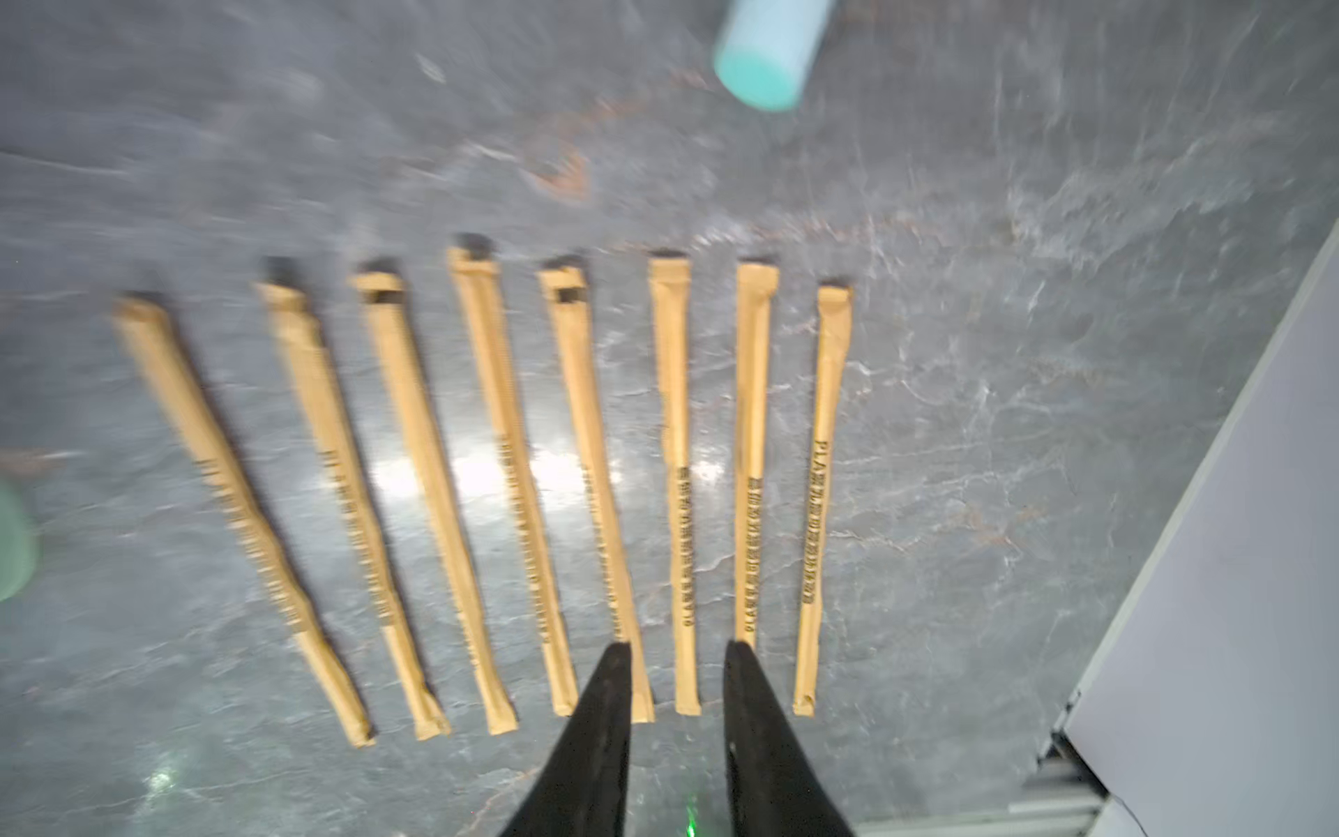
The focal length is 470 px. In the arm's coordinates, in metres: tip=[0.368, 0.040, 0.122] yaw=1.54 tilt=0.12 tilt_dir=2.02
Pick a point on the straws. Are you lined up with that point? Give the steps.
Straws: pixel (751, 450)
Going straight down, the gripper lands at: (647, 424)
Error right in the image ≈ 0.044 m
Error up in the image ≈ -0.012 m
Image right, in the arm's axes = (cos(yaw), sin(yaw)) = (cos(1.54), sin(1.54)) = (0.031, 1.000)
Image up, in the arm's axes = (-sin(yaw), cos(yaw)) = (-1.000, 0.031)
Move = error right · image right + error up · image up = 0.044 · (0.031, 1.000) + (-0.012) · (-1.000, 0.031) = (0.013, 0.044) m
Target = tip + move = (0.368, 0.040) + (0.013, 0.044) = (0.381, 0.084) m
Distance to move = √(0.013² + 0.044²) = 0.046 m
Lined up (within 0.02 m)? 0.046 ≥ 0.02, so no
